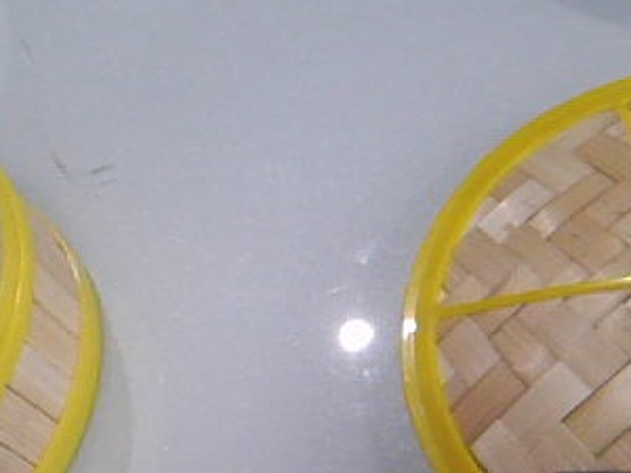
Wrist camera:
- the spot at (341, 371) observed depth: 401 millimeters
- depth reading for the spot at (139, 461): 405 millimeters
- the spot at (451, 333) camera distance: 368 millimeters
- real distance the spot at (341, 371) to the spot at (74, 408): 105 millimeters
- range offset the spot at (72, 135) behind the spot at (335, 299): 98 millimeters
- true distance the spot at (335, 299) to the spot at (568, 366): 114 millimeters
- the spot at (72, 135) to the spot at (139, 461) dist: 184 millimeters
